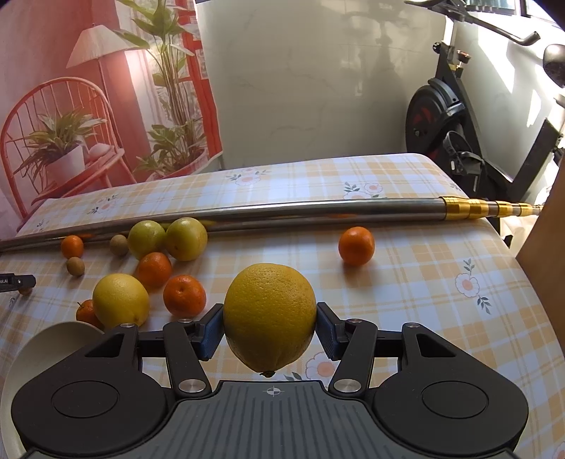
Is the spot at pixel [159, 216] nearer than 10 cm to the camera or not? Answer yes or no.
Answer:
no
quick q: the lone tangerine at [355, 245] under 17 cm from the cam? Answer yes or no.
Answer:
no
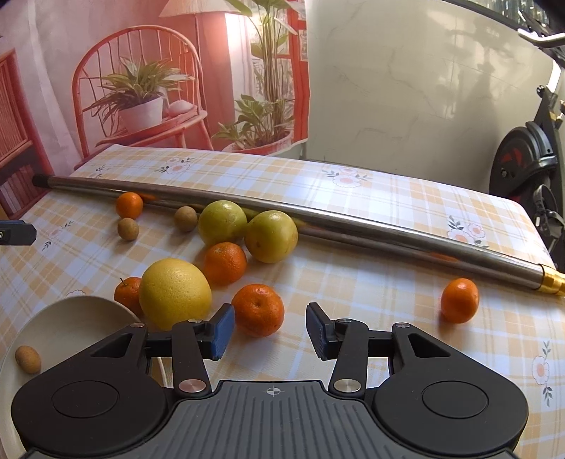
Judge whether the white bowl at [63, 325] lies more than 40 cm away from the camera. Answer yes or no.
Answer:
no
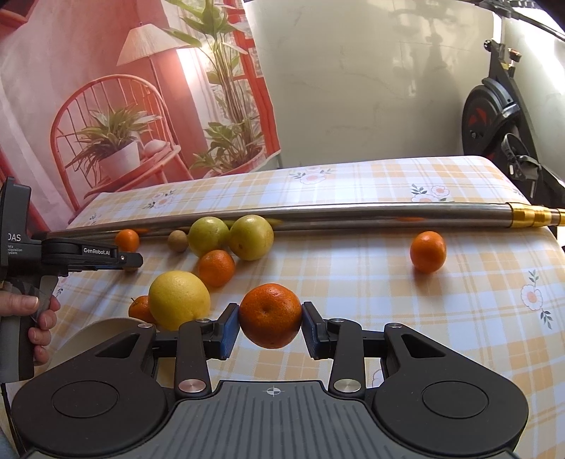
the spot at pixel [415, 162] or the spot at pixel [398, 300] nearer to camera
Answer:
the spot at pixel [398, 300]
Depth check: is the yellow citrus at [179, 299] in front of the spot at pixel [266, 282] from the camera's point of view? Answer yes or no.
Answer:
yes
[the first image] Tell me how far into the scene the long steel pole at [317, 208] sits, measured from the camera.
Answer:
28 cm
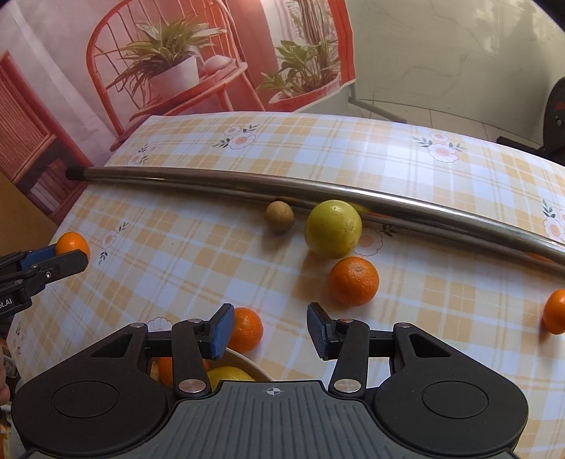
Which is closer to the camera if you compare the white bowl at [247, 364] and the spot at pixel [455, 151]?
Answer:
the white bowl at [247, 364]
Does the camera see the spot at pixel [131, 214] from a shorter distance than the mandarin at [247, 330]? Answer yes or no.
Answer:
no
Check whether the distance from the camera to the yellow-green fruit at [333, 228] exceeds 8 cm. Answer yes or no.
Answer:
yes
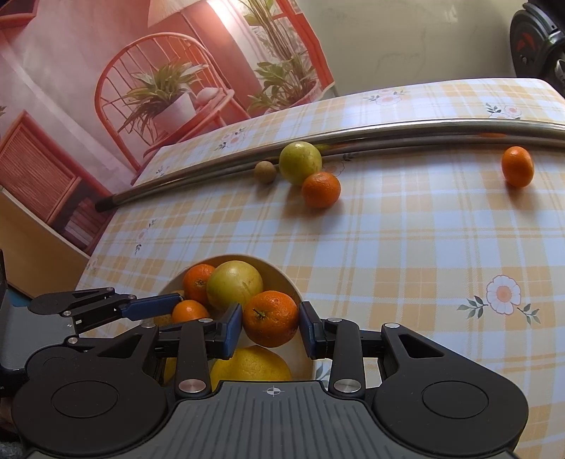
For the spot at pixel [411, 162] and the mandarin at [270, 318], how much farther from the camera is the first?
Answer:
11 cm
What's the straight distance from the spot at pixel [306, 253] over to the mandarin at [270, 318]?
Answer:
12 cm
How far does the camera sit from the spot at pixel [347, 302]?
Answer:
19 cm
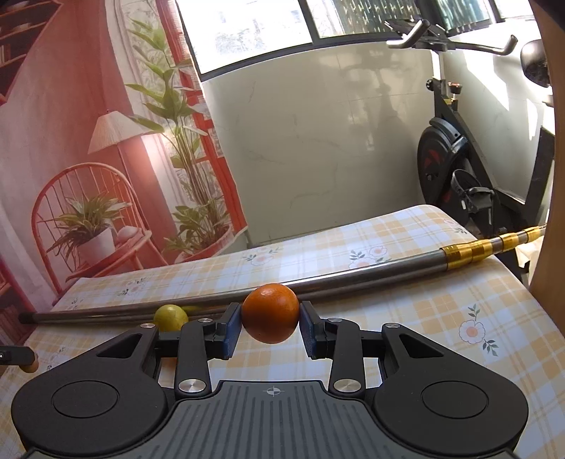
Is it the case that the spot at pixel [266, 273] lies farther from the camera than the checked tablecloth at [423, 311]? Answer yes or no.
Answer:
yes
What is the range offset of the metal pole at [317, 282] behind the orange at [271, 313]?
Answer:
18 cm
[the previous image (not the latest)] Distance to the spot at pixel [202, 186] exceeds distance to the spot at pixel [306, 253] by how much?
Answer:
16 cm
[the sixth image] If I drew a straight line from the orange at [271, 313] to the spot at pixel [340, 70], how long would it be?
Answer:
136 cm
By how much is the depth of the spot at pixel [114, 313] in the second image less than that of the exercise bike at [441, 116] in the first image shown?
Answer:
56 cm
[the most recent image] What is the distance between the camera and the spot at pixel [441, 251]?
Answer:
27 cm
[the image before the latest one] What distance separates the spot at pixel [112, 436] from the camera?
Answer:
4 cm
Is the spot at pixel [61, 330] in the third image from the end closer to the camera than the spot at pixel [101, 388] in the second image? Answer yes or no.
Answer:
no
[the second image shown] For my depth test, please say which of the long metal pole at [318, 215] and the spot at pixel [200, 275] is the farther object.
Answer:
the long metal pole at [318, 215]
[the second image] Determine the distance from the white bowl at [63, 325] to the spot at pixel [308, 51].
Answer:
120 cm
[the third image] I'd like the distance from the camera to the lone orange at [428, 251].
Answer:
20 cm
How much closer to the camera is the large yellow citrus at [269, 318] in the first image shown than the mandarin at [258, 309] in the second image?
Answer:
7 cm
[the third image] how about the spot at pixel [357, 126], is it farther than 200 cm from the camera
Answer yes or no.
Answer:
no
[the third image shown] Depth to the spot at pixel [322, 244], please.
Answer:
27 cm
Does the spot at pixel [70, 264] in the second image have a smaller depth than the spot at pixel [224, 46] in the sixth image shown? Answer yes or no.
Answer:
yes
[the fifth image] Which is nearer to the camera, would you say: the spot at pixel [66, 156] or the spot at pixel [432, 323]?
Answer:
the spot at pixel [432, 323]
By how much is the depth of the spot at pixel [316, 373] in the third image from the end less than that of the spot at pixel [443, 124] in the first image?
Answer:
57 cm
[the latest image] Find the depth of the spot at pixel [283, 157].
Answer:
130 cm
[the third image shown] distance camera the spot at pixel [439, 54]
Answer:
82 cm
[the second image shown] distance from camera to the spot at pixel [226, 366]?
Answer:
18 cm
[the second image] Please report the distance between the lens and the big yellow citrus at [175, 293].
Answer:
17 cm
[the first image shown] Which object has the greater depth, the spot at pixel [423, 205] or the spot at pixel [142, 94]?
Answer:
the spot at pixel [142, 94]
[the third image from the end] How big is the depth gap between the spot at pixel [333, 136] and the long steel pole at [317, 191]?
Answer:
8 cm
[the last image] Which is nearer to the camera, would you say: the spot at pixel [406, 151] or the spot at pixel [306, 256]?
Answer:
the spot at pixel [306, 256]
